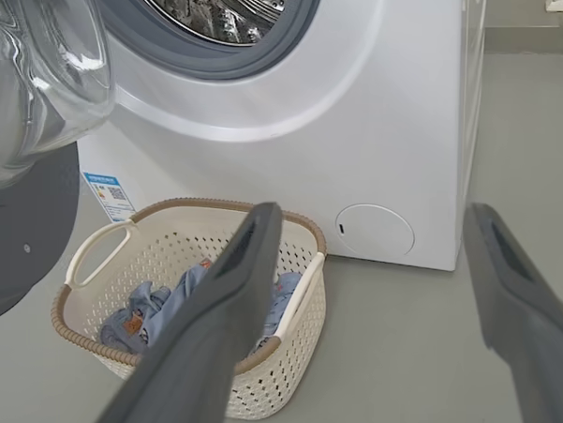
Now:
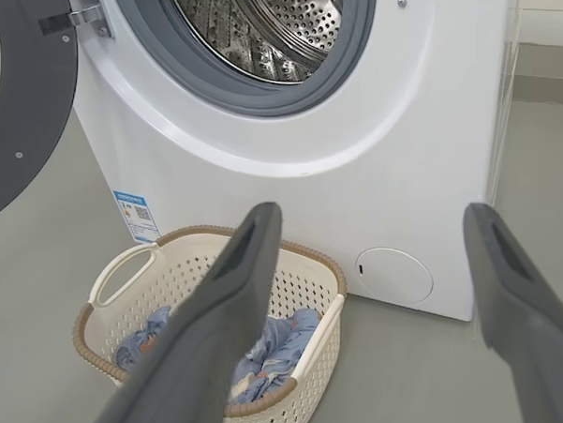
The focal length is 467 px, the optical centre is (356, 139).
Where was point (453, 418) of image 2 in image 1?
[443, 364]
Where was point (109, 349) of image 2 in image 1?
[91, 329]
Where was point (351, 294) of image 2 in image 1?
[333, 255]
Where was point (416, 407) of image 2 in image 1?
[405, 357]
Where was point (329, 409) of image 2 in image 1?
[319, 367]
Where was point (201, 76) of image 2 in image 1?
[158, 43]
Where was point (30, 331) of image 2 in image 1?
[13, 321]
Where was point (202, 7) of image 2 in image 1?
out of view
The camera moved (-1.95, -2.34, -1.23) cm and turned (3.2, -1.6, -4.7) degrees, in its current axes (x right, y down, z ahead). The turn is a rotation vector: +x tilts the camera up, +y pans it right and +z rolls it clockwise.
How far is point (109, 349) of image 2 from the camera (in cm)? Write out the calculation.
Same point in image 1: (91, 329)
Lens distortion: small
Without the rotation = (91, 329) rotated by (-3.2, 1.6, 4.7) degrees = (86, 335)
Disparity in x = 86 - 109 = -23 px
Pixels from centre = 86 - 356 = -270 px
Depth = (focal length * move right - pixels from centre * move ahead) / disparity = (467 * (-1.95) - (-270) * (-1.23)) / (-23) = (-910.65 - 332.1) / (-23) = -1242.75 / (-23) = 54.0 cm
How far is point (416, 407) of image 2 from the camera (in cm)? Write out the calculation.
Same point in image 1: (405, 357)
Lens distortion: small
Without the rotation = (405, 357) rotated by (-3.2, 1.6, 4.7) degrees = (400, 394)
Disparity in x = 400 - 416 = -16 px
Pixels from centre = 400 - 356 = 44 px
Depth = (focal length * move right - pixels from centre * move ahead) / disparity = (467 * (-1.95) - 44 * (-1.23)) / (-16) = (-910.65 - (-54.12)) / (-16) = -856.53 / (-16) = 53.5 cm
